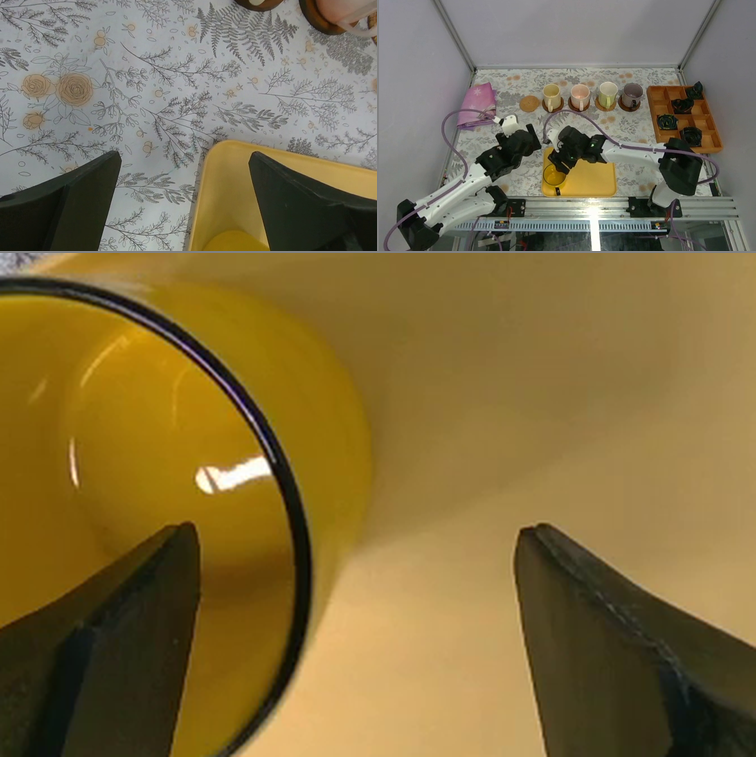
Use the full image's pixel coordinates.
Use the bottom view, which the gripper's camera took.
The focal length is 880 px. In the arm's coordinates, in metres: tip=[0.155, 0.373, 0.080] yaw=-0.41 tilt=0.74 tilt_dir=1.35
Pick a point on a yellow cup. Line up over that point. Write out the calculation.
Yellow cup: pixel (61, 512)
Where the gripper would land: (357, 542)
Error right in the image ≈ -0.077 m
Error up in the image ≈ -0.008 m (measured parallel to the ground, though from here the point appears above the landing spot)
Image right, in the arm's axes = (cos(yaw), sin(yaw)) = (cos(-0.41), sin(-0.41)) = (0.917, -0.399)
Image up, in the arm's axes = (-sin(yaw), cos(yaw)) = (0.399, 0.917)
Move = error right × image right + error up × image up = -0.077 × (0.917, -0.399) + (-0.008) × (0.399, 0.917) = (-0.074, 0.023) m
New position = tip + move = (0.155, 0.373) + (-0.074, 0.023) = (0.081, 0.396) m
Length of the move = √((-0.074)² + 0.023²) = 0.077 m
Already lined up (within 0.02 m)? 0.077 ≥ 0.02, so no
